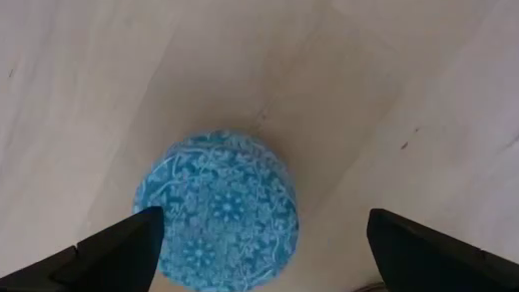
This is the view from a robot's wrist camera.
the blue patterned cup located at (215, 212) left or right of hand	Left.
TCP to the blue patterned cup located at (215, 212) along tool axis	0.3 inches.
